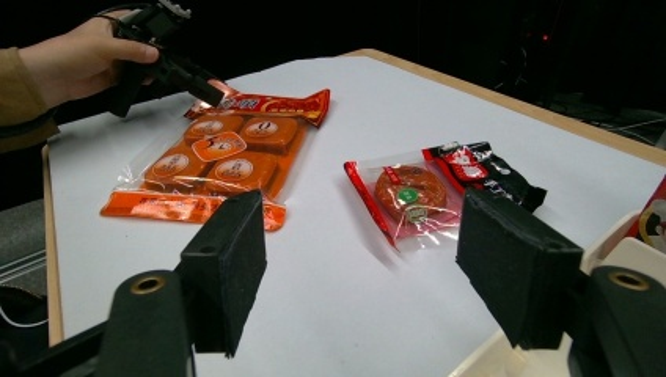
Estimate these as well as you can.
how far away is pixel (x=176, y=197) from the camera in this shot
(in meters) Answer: approx. 0.316 meters
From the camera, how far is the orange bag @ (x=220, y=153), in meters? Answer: approx. 0.352 meters
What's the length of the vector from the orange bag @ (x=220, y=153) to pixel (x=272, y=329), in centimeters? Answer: approx. 19.7 centimeters
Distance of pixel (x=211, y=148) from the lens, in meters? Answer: approx. 0.359 meters
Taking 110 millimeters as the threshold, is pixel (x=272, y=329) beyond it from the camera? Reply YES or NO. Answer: YES
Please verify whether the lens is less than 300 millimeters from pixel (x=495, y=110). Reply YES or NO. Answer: NO
